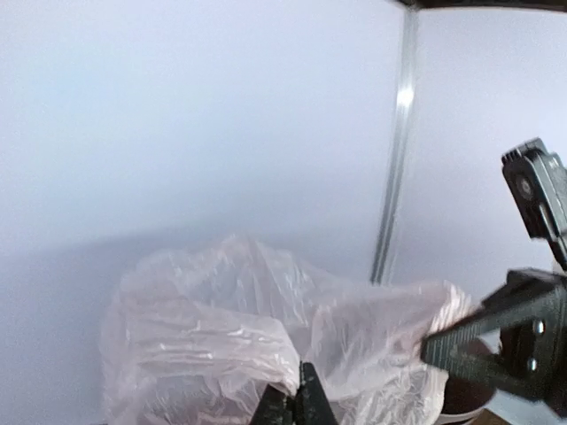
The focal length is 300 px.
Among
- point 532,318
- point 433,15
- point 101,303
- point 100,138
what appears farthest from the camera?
point 433,15

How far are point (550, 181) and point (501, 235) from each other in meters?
0.57

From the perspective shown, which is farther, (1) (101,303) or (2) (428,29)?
(2) (428,29)

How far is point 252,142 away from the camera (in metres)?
0.51

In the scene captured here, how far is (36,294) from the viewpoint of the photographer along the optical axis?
35.3 centimetres

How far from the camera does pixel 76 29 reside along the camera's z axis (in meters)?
0.28

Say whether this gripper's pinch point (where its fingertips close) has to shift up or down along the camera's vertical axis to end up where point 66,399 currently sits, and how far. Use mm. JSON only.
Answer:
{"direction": "down", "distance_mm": 317}

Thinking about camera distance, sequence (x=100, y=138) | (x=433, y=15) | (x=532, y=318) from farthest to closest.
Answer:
(x=433, y=15)
(x=100, y=138)
(x=532, y=318)

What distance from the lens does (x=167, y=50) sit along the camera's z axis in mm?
365

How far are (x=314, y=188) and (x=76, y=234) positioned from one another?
46.4cm

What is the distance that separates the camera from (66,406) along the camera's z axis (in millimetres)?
423

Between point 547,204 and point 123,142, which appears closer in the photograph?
point 547,204

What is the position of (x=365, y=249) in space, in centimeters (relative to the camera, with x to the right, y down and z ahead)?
(20.9, 7.7, 82.0)

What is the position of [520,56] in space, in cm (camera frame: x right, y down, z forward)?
(49.2, -35.5, 44.0)

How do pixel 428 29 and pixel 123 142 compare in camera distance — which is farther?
pixel 428 29

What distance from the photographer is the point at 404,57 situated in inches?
25.47

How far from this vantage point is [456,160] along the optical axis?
0.64 meters

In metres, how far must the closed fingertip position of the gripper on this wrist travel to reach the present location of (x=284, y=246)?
0.55

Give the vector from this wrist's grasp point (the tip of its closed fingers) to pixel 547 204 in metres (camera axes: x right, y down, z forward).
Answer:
(0.128, -0.061, 0.019)

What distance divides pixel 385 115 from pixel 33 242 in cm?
77.8

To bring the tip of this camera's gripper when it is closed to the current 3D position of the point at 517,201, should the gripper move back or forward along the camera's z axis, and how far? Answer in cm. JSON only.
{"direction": "forward", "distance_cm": 4.3}

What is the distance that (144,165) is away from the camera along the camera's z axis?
0.41 metres

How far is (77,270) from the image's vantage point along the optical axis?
391 mm

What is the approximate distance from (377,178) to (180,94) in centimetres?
52.9

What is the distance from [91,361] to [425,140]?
2.992ft

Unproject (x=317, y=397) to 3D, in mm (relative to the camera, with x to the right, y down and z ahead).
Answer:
(7, 46, 68)

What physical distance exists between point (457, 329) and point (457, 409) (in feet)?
1.10
